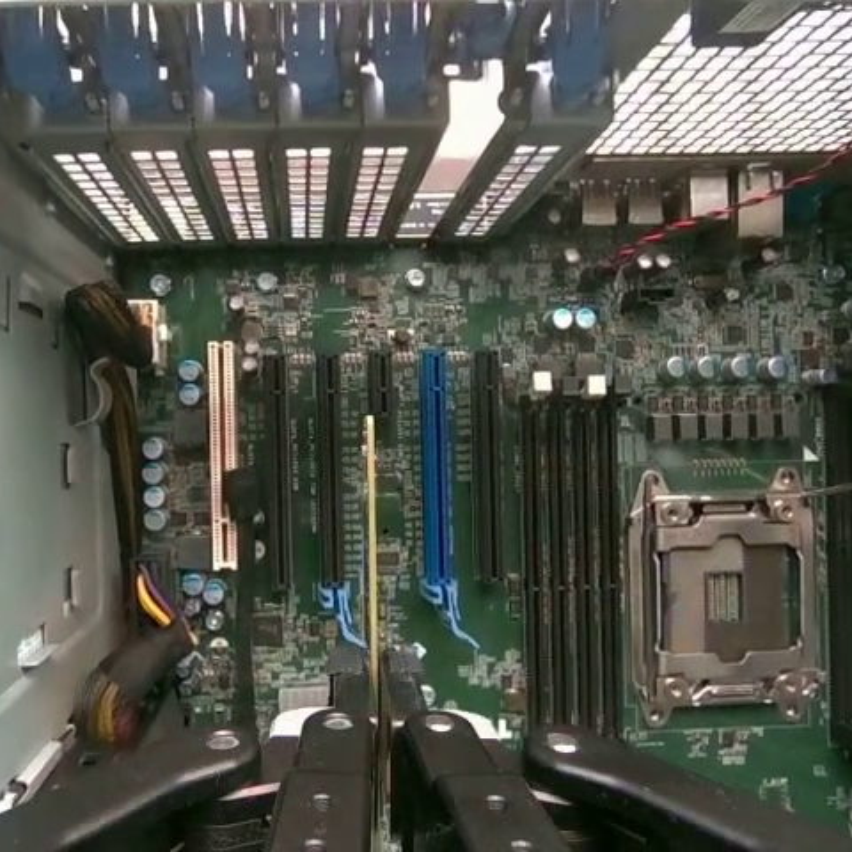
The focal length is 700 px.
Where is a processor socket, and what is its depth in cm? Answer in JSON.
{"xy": [723, 563], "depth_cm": 27.6}
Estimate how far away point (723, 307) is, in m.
0.279
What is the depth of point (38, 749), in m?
0.183
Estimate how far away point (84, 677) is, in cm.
22.3
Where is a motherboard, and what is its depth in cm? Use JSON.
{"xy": [607, 549], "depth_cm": 27.5}
